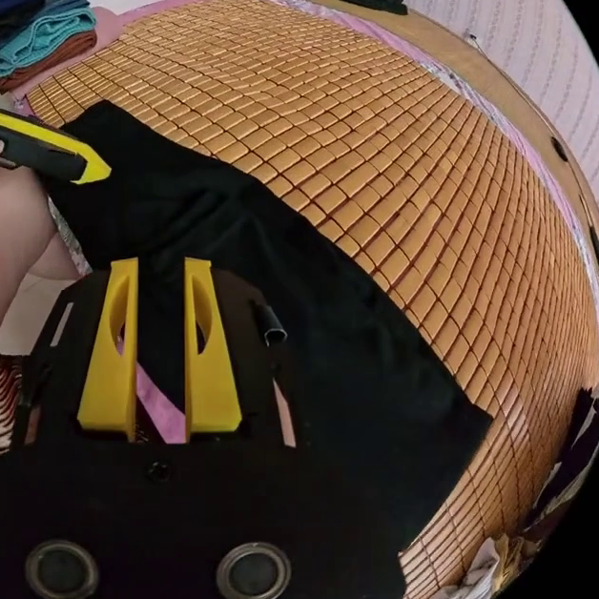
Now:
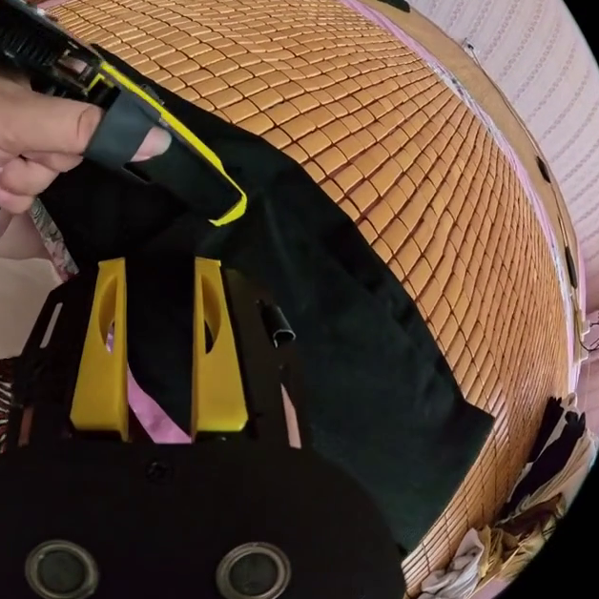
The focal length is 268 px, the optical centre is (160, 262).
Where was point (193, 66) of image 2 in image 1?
[184, 109]
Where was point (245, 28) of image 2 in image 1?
[233, 66]
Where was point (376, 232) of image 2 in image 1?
[342, 229]
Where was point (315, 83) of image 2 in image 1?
[292, 107]
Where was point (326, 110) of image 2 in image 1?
[299, 130]
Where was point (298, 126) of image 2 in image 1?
[270, 148]
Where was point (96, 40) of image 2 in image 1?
[108, 95]
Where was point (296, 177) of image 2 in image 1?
[257, 192]
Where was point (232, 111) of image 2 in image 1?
[212, 144]
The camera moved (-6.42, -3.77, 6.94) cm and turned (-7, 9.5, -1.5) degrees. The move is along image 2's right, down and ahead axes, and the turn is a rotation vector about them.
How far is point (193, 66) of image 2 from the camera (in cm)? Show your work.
Same point in image 1: (184, 109)
Lens distortion: too large to triangulate
Estimated depth: about 32.0 cm
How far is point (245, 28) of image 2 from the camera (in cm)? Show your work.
Same point in image 1: (233, 66)
Lens distortion: too large to triangulate
Estimated depth: about 37.1 cm
